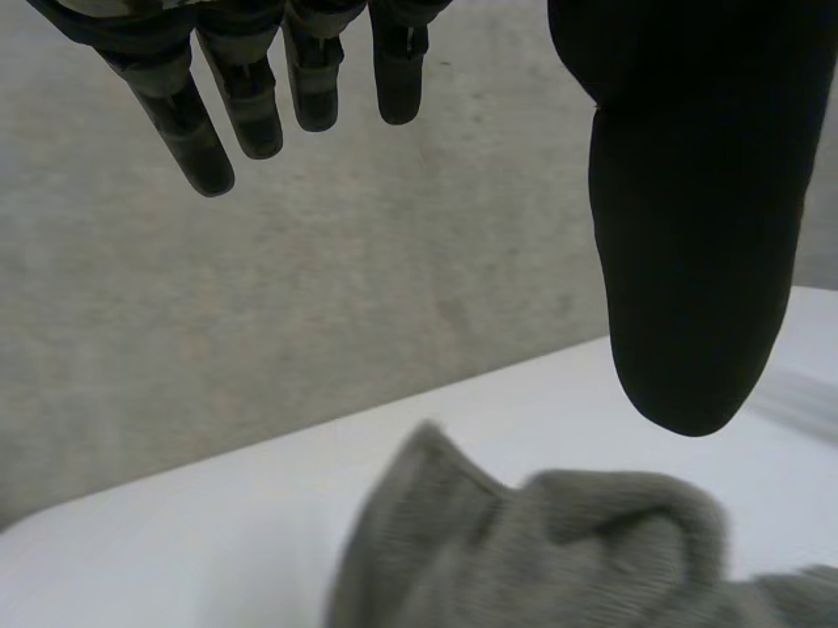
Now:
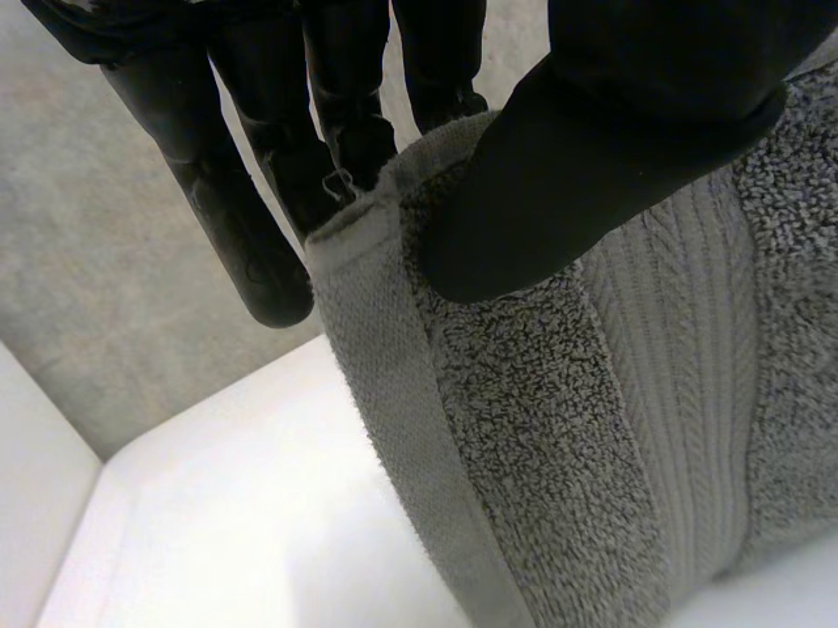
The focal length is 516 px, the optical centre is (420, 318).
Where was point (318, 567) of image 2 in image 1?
out of view
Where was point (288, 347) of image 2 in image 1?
[241, 442]
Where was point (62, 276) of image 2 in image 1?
[15, 322]
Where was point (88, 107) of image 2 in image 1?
[97, 159]
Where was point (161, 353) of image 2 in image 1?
[100, 423]
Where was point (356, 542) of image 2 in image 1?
out of view
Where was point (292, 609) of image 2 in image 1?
out of view
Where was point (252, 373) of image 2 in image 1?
[194, 463]
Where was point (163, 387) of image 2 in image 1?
[91, 460]
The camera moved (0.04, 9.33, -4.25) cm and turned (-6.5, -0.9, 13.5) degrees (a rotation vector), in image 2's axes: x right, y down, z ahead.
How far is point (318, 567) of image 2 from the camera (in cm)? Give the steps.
Same point in image 1: out of view, so can't triangulate
Depth ≈ 42.3 cm
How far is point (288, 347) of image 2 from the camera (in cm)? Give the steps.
Same point in image 1: (241, 442)
Lens distortion: small
Without the rotation = (241, 442) rotated by (6.5, 0.9, -13.5) degrees = (280, 418)
Shift in y = 418 − 347 = 71 px
Pixels from centre = 418 − 318 = 100 px
Depth = (focal length × move down − pixels from centre × move ahead) ÷ shift = (516 × 9.33 − 100 × (-4.25)) ÷ 71 = (4814.28 − (-425)) ÷ 71 = 5239.28 ÷ 71 = 73.8 cm
